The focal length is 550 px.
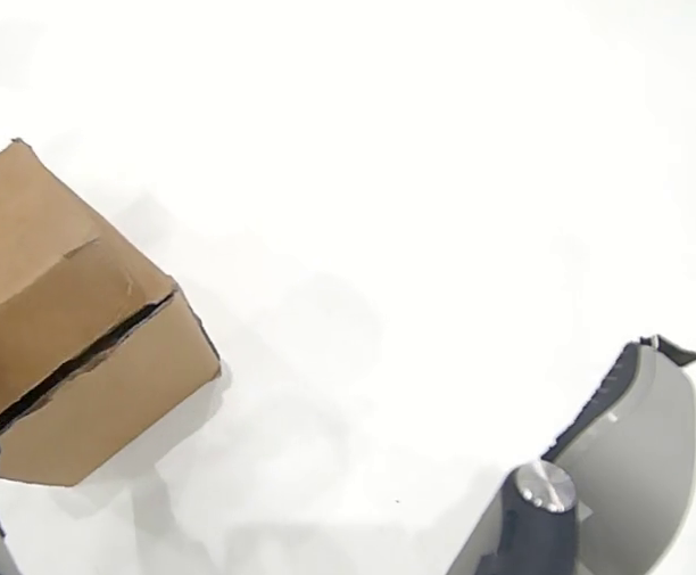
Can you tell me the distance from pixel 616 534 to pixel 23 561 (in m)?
0.22

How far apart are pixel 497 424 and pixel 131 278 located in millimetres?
149

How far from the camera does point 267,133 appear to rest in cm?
26.4

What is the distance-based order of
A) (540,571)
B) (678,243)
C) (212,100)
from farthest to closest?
(212,100)
(678,243)
(540,571)

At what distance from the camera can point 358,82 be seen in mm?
275

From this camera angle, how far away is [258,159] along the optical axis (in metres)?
0.26

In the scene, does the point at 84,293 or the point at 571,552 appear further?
the point at 84,293

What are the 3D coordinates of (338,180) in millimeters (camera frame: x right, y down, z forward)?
(-6, -49, 255)

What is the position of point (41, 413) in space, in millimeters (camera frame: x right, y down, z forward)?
(-93, 38, 151)

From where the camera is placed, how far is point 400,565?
0.650 feet

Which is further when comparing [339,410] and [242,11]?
[242,11]

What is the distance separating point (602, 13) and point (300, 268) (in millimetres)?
202

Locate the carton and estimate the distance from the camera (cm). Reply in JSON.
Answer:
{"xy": [10, 314], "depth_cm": 12.6}

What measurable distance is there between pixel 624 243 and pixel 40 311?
0.23 metres

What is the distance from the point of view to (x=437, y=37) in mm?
286

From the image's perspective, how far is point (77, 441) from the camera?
179mm

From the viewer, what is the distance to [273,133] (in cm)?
26.4

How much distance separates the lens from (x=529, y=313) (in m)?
0.23
